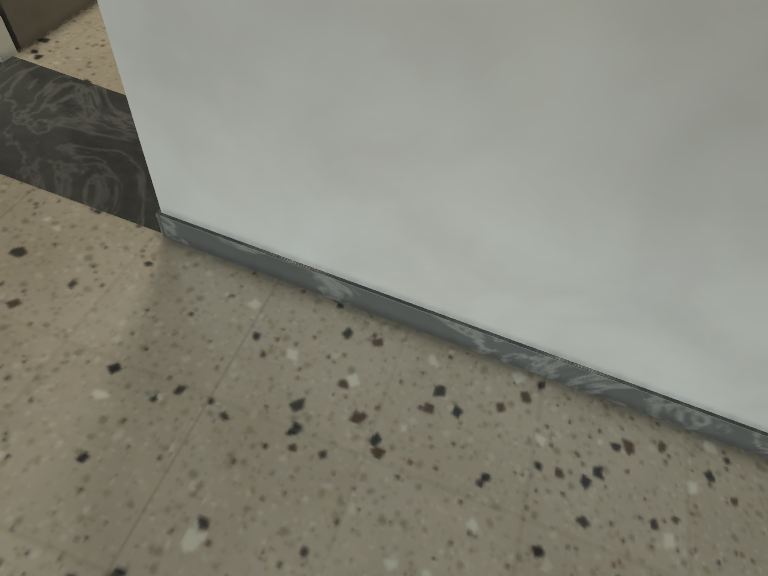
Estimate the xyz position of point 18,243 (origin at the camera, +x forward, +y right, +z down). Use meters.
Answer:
(1.414, -1.016, -0.124)

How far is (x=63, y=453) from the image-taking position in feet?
3.692

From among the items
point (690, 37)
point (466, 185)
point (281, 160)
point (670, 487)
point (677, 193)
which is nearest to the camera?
point (690, 37)

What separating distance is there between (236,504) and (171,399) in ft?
0.988

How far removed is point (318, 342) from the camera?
1375 mm

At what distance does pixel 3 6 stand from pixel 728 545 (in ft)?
8.933

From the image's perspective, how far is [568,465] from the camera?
1280 mm

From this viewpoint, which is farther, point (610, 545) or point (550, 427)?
point (550, 427)

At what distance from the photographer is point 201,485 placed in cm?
112.9

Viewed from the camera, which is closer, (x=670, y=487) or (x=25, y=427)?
(x=25, y=427)

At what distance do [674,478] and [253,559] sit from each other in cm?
104.7

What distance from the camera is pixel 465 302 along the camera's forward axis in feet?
4.246

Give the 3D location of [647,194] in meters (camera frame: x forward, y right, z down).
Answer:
(0.896, 0.464, -0.165)

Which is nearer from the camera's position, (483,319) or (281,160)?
(281,160)

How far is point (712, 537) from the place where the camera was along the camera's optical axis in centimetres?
123.0

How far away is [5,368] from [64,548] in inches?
18.17

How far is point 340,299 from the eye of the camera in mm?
1447

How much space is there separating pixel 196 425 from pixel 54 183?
0.923 metres

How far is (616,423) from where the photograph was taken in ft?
4.484

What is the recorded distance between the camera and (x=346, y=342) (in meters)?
1.387

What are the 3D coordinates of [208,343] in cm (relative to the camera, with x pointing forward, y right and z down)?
(132.6, -45.8, 14.5)

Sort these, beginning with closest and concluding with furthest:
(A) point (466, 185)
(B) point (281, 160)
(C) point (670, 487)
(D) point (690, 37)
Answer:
(D) point (690, 37)
(A) point (466, 185)
(B) point (281, 160)
(C) point (670, 487)

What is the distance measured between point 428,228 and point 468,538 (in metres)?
0.704
